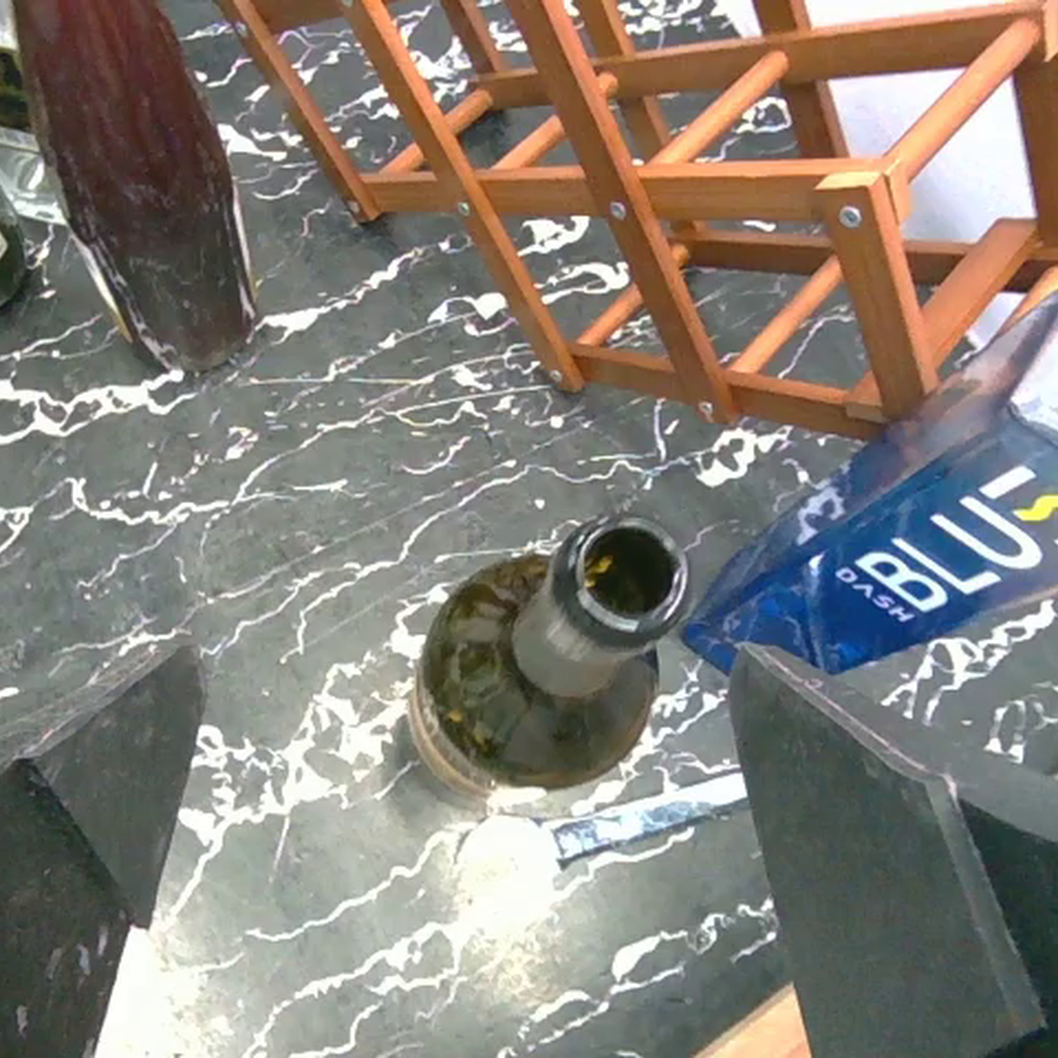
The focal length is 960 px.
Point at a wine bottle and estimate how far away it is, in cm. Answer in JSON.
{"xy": [115, 109], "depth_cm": 35.2}
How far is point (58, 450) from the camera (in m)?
0.493
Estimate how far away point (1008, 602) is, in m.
0.299
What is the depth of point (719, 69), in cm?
43.4
